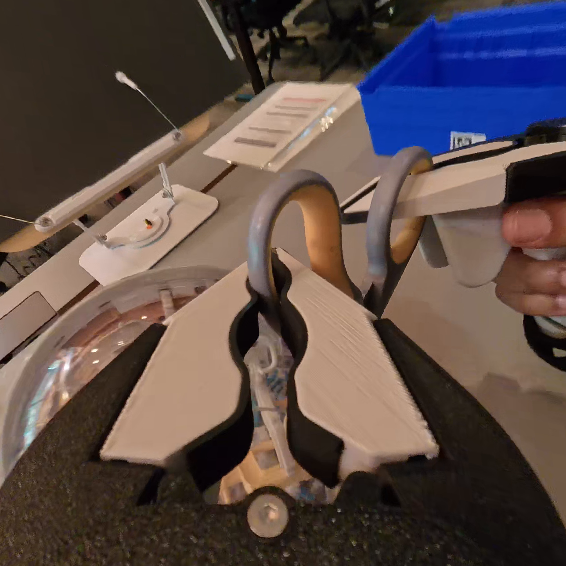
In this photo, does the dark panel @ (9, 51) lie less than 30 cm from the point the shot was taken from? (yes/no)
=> no
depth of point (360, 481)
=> 5.9 cm
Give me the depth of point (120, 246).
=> 58.2 cm
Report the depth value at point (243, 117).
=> 78.6 cm
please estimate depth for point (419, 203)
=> 15.3 cm
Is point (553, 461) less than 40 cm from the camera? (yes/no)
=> yes
